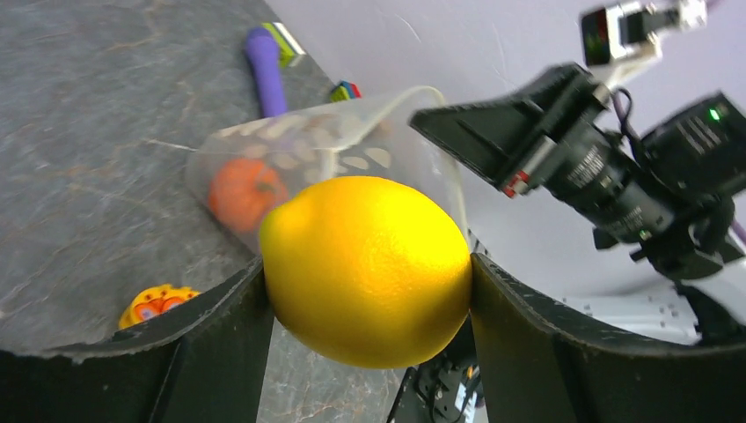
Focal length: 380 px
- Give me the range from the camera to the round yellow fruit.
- 11.5 centimeters
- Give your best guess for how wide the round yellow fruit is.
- 6.8 centimeters
